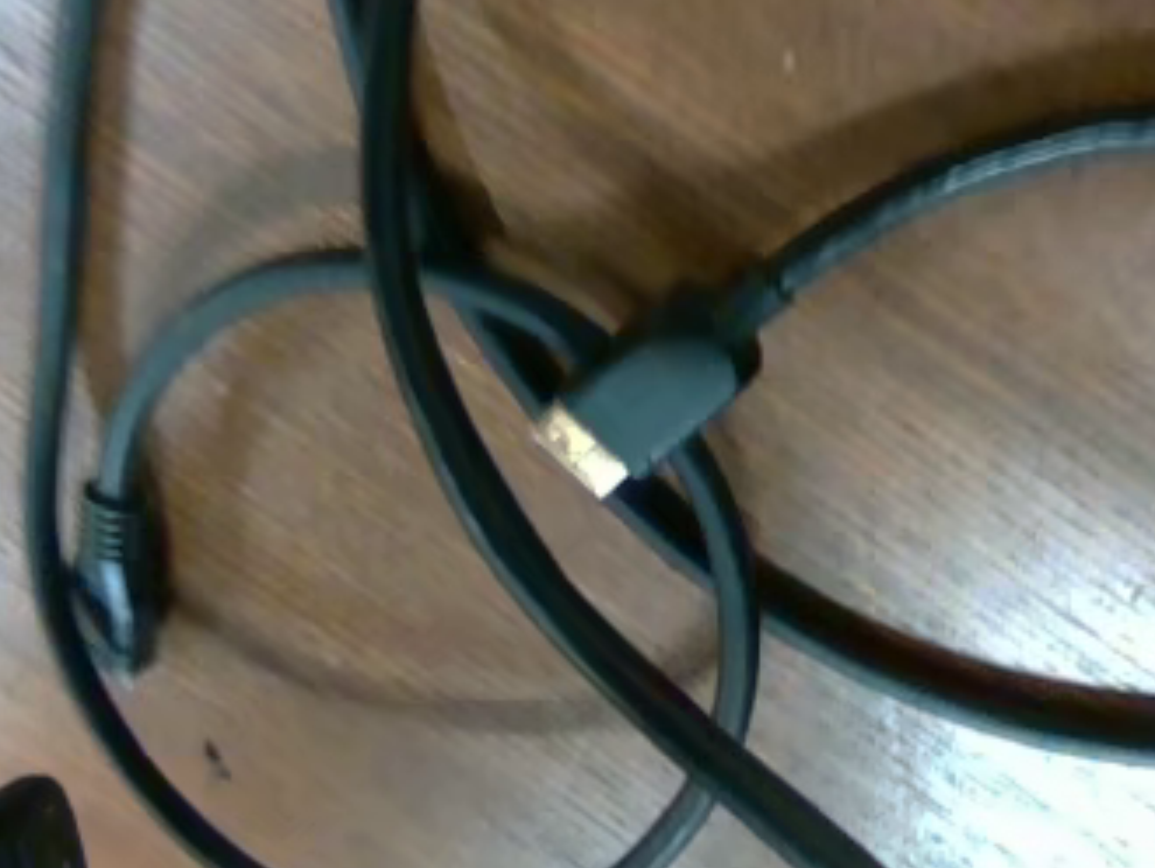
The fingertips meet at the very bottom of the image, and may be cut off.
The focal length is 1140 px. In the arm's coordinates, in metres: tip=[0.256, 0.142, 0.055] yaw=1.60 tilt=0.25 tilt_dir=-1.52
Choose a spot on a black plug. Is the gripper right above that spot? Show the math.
Black plug: at (677, 365)
Where the gripper would land: (767, 484)
Gap right in the image ≈ -0.010 m
Gap up in the image ≈ 0.022 m
Image right, in the arm's axes = (cos(yaw), sin(yaw)) = (cos(1.60), sin(1.60)) = (-0.029, 1.000)
Image up, in the arm's axes = (-sin(yaw), cos(yaw)) = (-1.000, -0.029)
Move = gap right × image right + gap up × image up = -0.010 × (-0.029, 1.000) + 0.022 × (-1.000, -0.029) = (-0.022, -0.011) m
Target = tip + move = (0.256, 0.142) + (-0.022, -0.011) = (0.234, 0.131) m
Length of the move = √((-0.022)² + (-0.011)²) = 0.025 m
Lined up (within 0.02 m)? 0.025 ≥ 0.02, so no
